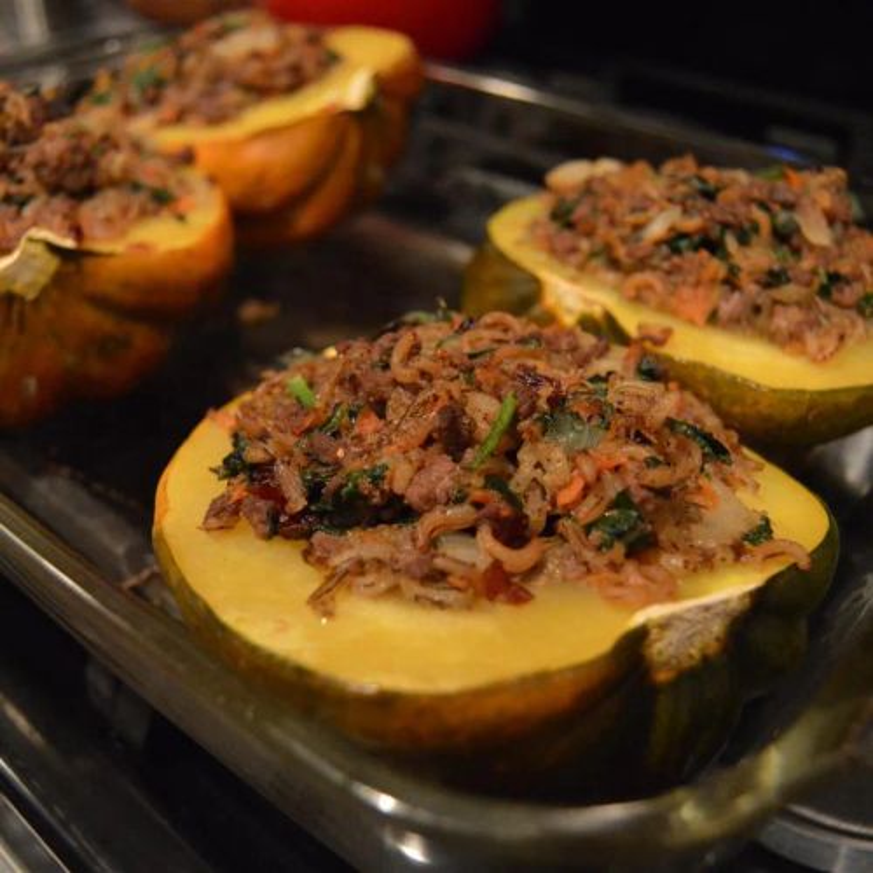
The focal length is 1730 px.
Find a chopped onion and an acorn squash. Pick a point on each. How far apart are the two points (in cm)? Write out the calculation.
Chopped onion: pixel (578, 173), depth ≈ 46.5 cm
Acorn squash: pixel (500, 653), depth ≈ 30.3 cm
Gap across the image ≈ 11.2 cm
Depth gap = 46.5 - 30.3 = 16.2 cm
Straight-line distance = √(gap across the image² + depth gap²) = √(11.2² + 16.2²) = 19.7 cm
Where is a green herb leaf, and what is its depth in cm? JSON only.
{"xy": [496, 430], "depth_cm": 32.8}
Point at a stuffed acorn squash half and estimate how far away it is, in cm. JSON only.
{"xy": [494, 554], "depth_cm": 31.3}
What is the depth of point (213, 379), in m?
0.48
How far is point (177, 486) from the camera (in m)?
0.35
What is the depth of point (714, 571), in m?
0.32
